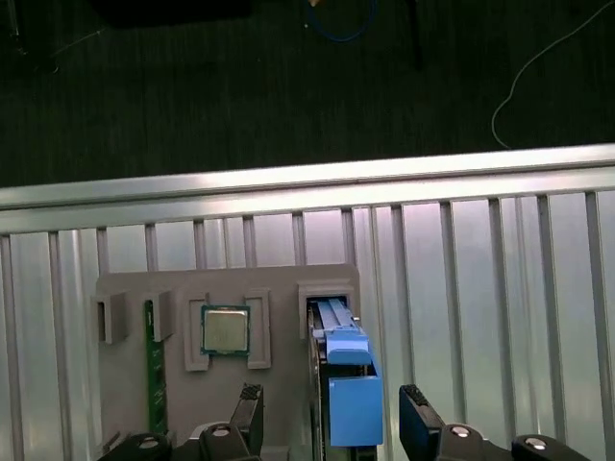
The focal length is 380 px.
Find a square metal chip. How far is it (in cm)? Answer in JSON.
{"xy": [225, 324], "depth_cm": 28.4}
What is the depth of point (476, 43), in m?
1.129
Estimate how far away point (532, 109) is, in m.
1.126
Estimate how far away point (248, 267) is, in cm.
30.3
